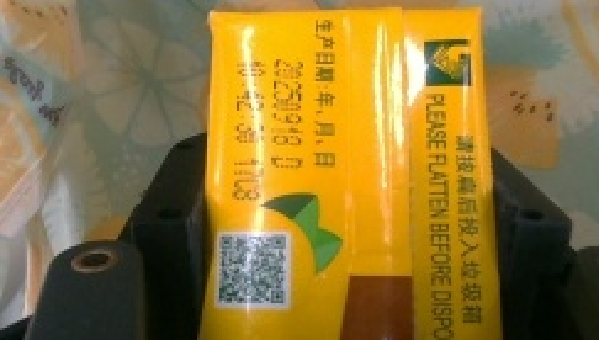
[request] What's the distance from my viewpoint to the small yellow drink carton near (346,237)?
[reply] 9 cm
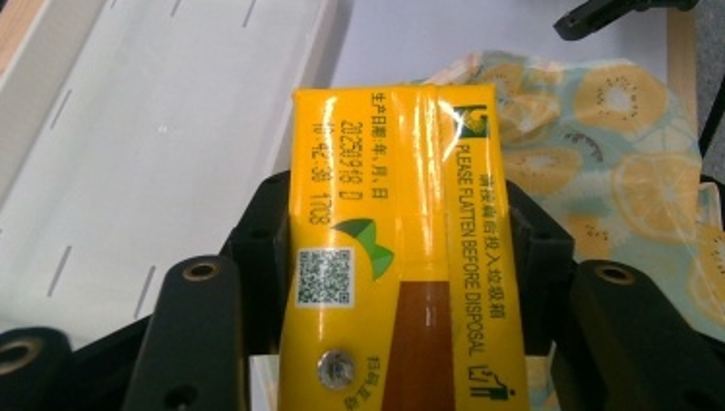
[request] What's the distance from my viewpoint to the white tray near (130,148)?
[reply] 30 cm
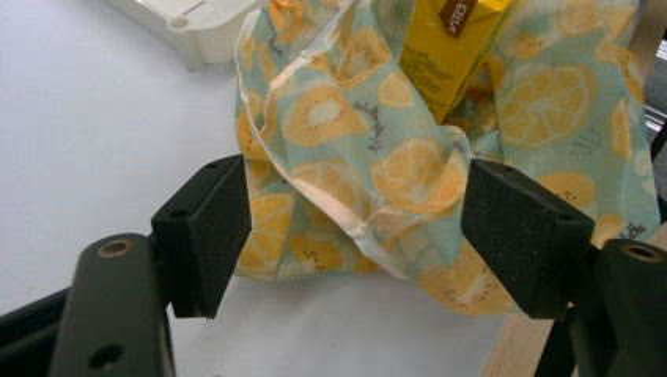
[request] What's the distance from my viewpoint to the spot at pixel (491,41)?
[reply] 19 cm
